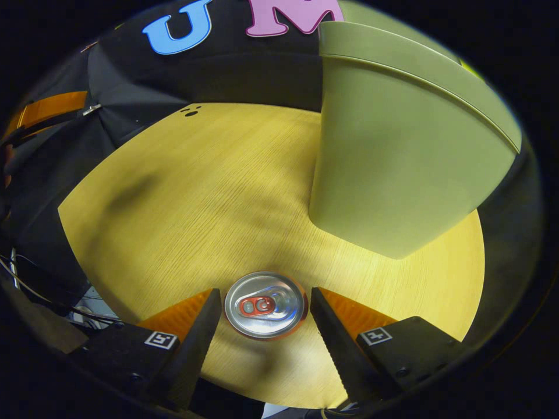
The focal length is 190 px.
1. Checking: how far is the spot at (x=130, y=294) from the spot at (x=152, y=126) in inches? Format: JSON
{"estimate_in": 26.7}
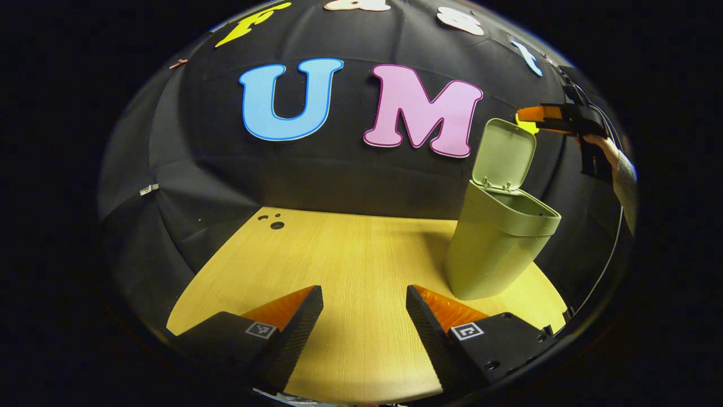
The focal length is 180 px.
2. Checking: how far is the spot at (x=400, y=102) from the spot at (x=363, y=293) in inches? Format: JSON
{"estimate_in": 22.0}
